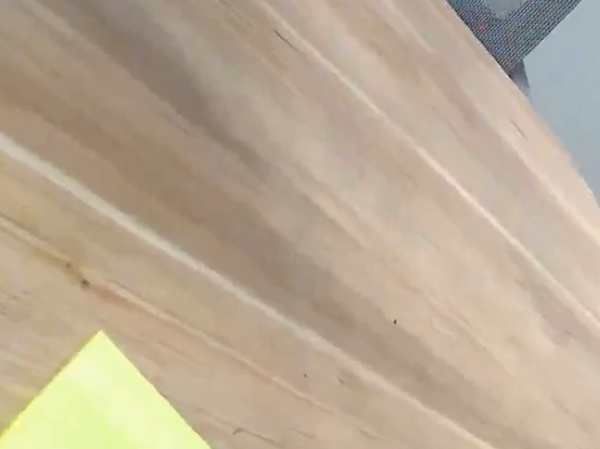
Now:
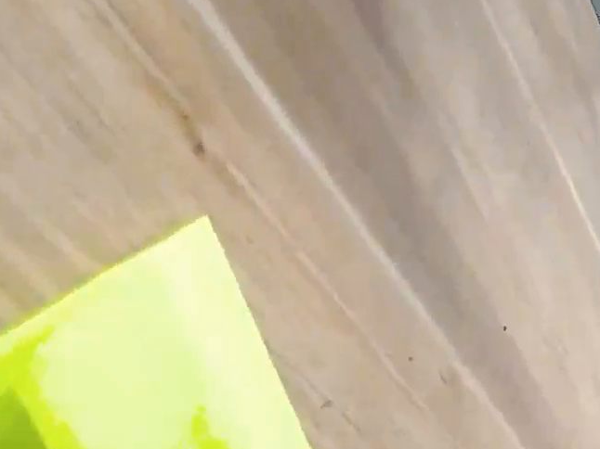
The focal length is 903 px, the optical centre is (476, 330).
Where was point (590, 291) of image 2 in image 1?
[485, 259]
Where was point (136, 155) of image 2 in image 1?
[41, 306]
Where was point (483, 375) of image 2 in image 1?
[381, 366]
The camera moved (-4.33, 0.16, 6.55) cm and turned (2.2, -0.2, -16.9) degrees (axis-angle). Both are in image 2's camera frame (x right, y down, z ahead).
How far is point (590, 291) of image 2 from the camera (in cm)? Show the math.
In image 1: (485, 259)
Lens distortion: small
With the camera's turn undone = (485, 259) rotated by (-2.2, 0.2, 16.9) degrees = (503, 299)
Disparity in x = 503 − 590 = -87 px
Pixels from centre = 503 − 476 = 27 px
Depth = (focal length × move right − pixels from centre × move ahead) ÷ disparity = (903 × (-4.33) − 27 × 6.55) ÷ (-87) = (-3909.99 − 176.85) ÷ (-87) = -4086.84 ÷ (-87) = 47.0 cm
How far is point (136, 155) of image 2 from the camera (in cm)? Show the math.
In image 1: (41, 306)
Lens distortion: too large to triangulate
Depth by eye ≈ 15.2 cm
